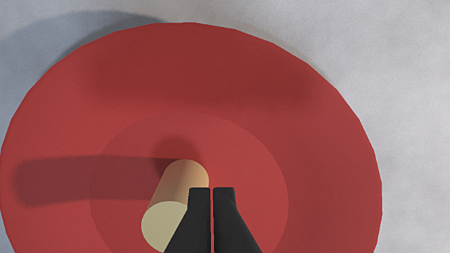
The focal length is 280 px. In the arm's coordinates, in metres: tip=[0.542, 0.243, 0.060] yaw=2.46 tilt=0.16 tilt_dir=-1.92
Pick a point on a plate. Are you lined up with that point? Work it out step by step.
Plate: at (205, 115)
Where the gripper would land: (216, 137)
Error right in the image ≈ -0.008 m
Error up in the image ≈ 0.016 m
Image right, in the arm's axes = (cos(yaw), sin(yaw)) = (cos(2.46), sin(2.46)) = (-0.777, 0.630)
Image up, in the arm's axes = (-sin(yaw), cos(yaw)) = (-0.630, -0.777)
Move = error right · image right + error up · image up = -0.008 · (-0.777, 0.630) + 0.016 · (-0.630, -0.777) = (-0.004, -0.017) m
Target = tip + move = (0.542, 0.243) + (-0.004, -0.017) = (0.538, 0.226) m
Length of the move = √((-0.004)² + (-0.017)²) = 0.017 m
Lined up (within 0.02 m)? 0.017 < 0.02, so yes
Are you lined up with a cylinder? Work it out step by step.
Cylinder: at (171, 201)
Where the gripper would land: (216, 137)
Error right in the image ≈ -0.022 m
Error up in the image ≈ -0.017 m
Image right, in the arm's axes = (cos(yaw), sin(yaw)) = (cos(2.46), sin(2.46)) = (-0.777, 0.630)
Image up, in the arm's axes = (-sin(yaw), cos(yaw)) = (-0.630, -0.777)
Move = error right · image right + error up · image up = -0.022 · (-0.777, 0.630) + (-0.017) · (-0.630, -0.777) = (0.028, -0.001) m
Target = tip + move = (0.542, 0.243) + (0.028, -0.001) = (0.570, 0.242) m
Length of the move = √(0.028² + (-0.001)²) = 0.028 m
Lined up (within 0.02 m)? 0.028 ≥ 0.02, so no
